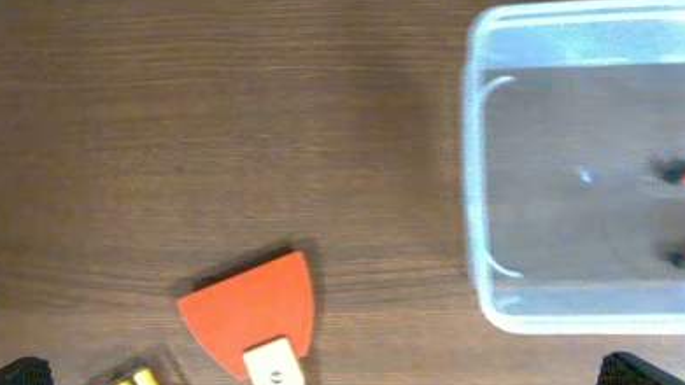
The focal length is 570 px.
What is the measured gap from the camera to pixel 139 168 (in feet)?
1.415

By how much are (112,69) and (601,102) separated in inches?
14.52

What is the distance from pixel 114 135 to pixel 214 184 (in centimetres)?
8.8

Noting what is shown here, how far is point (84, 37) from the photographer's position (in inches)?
17.23

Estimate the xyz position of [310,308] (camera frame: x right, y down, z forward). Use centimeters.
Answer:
(-2.3, 8.3, 40.8)

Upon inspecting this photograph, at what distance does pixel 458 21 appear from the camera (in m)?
0.425

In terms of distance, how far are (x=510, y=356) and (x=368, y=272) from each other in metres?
0.118

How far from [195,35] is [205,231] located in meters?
0.151

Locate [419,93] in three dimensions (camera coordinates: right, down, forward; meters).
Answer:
(0.057, -0.074, 0.424)

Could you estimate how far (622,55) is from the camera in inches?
16.14

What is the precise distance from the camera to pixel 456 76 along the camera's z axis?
423 mm

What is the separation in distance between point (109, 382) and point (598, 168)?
15.59 inches

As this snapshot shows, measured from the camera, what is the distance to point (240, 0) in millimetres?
433

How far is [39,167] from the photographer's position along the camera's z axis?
0.435 m

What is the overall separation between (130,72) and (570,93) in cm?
33.2

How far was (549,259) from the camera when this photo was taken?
0.415 m

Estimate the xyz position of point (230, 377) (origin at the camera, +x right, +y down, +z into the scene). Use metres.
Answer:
(-0.084, 0.137, 0.423)

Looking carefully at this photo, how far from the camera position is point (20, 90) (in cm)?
43.9

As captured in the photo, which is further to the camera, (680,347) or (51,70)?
(51,70)
